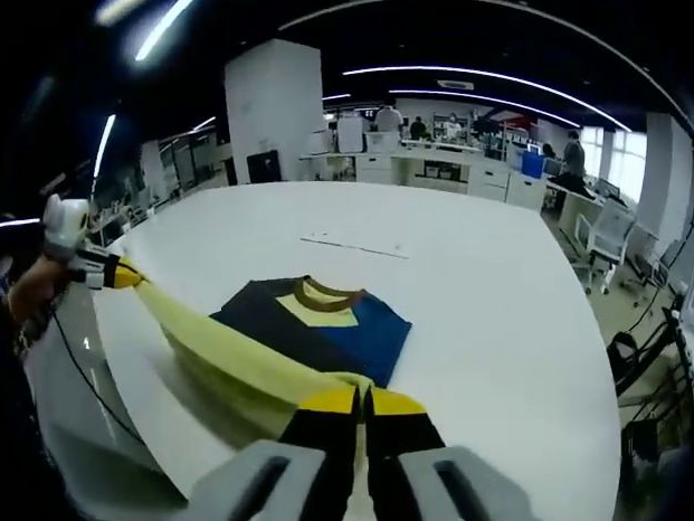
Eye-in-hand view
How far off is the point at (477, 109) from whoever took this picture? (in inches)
about 177.7 in
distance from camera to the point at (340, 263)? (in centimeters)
about 50.5 cm
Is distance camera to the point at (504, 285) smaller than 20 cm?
no
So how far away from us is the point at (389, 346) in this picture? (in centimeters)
about 30.2 cm
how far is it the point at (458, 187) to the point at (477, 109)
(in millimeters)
about 2914 mm
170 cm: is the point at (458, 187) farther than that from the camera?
yes
